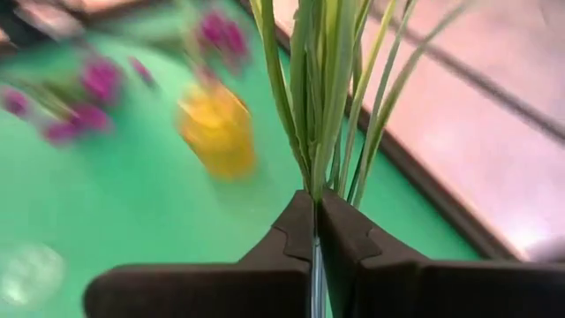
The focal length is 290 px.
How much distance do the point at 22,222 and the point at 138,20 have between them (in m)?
0.416

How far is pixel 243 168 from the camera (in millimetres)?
314

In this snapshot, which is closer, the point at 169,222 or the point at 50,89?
the point at 169,222

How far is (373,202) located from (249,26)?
1.267ft

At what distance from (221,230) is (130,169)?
0.502ft

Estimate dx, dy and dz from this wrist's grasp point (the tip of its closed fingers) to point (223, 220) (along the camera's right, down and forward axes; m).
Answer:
(-0.073, 0.051, 0.203)

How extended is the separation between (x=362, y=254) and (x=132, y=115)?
0.435m

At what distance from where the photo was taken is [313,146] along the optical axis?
107mm

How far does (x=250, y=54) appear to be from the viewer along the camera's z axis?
0.477 metres

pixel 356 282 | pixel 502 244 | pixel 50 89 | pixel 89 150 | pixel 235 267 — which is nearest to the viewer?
pixel 235 267

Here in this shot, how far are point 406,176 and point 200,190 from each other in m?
0.237

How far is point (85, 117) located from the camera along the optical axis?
0.413 meters

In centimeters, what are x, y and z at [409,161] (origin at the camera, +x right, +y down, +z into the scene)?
(14.5, 0.5, 32.4)

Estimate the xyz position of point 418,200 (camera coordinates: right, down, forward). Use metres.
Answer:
(0.148, 0.048, 0.309)

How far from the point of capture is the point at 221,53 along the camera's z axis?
1.555ft

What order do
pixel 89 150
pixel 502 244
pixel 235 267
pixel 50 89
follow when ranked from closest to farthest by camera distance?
pixel 235 267
pixel 502 244
pixel 89 150
pixel 50 89

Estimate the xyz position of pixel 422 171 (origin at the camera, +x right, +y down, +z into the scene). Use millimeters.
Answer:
(156, 16, 314)

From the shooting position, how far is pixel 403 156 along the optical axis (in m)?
0.329

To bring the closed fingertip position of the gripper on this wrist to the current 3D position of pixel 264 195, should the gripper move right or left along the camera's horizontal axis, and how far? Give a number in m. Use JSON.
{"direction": "left", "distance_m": 0.030}

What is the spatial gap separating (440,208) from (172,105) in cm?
37.4

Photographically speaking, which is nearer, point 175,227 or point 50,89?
point 175,227

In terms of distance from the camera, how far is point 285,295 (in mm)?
34

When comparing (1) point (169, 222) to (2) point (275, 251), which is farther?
(1) point (169, 222)

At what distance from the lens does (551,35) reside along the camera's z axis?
1.526 metres

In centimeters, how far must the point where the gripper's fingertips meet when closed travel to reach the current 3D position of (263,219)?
20.8

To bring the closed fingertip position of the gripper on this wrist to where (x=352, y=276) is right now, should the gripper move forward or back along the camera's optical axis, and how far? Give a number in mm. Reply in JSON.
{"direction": "back", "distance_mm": 46}

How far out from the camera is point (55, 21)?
0.499m
